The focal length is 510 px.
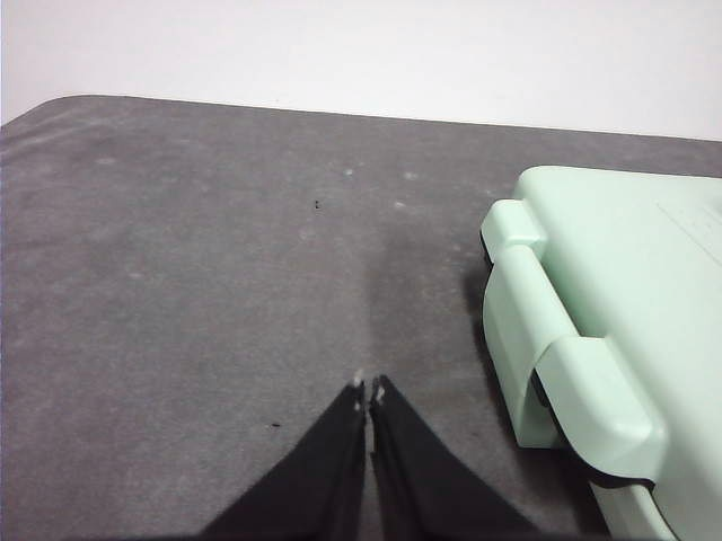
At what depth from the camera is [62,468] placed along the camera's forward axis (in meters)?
0.223

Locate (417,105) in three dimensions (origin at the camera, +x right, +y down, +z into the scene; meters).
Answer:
(0.064, -0.221, 0.683)

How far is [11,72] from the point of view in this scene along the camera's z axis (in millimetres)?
636

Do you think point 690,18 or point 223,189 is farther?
point 690,18

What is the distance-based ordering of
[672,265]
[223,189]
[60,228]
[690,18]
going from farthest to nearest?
[690,18] → [223,189] → [60,228] → [672,265]

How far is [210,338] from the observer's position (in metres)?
0.298

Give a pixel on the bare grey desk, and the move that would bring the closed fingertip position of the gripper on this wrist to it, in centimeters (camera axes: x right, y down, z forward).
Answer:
(203, 259), offset (-11.9, -3.8, 24.2)

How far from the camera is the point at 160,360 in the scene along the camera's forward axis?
28.1 centimetres

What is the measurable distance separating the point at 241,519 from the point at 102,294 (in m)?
0.295

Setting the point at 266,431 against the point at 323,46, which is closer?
the point at 266,431

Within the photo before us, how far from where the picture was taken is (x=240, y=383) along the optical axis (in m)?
0.272

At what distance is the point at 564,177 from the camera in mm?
322

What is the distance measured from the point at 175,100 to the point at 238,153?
0.200m

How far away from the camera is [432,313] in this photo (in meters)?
0.336

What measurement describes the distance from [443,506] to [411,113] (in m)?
0.667

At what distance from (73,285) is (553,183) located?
0.307 meters

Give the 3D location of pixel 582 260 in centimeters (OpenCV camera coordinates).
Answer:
(10.1, -0.5, 24.3)

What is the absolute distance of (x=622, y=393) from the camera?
0.181m

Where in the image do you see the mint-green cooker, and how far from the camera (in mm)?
(609, 304), 215 mm
